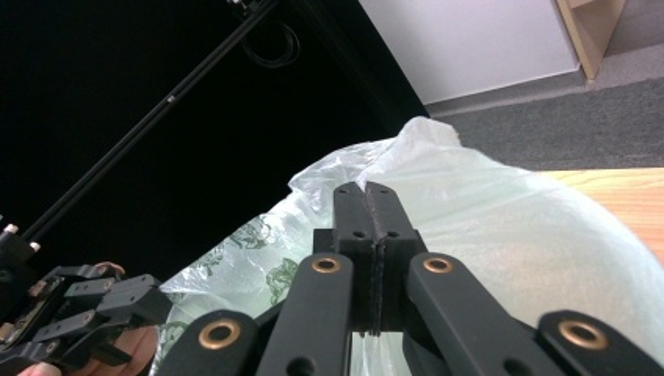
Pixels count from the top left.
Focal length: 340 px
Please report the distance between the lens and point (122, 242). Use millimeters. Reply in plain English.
Depth: 1183 millimetres.
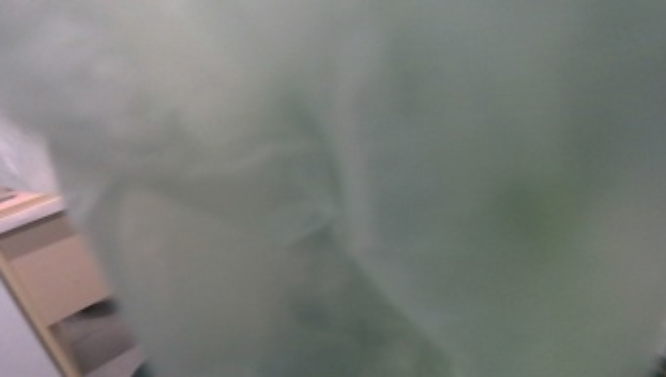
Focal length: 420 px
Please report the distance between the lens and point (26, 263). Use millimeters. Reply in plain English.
Depth: 1249 millimetres.
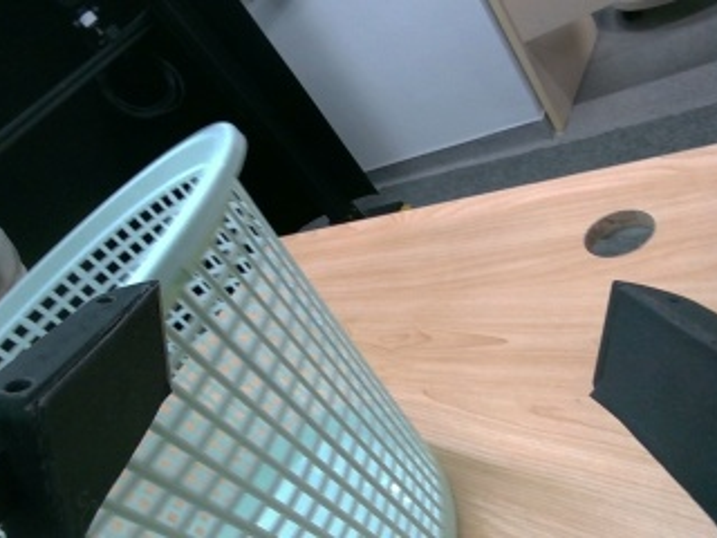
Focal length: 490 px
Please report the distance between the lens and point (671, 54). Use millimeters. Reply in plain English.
Depth: 1482 millimetres.
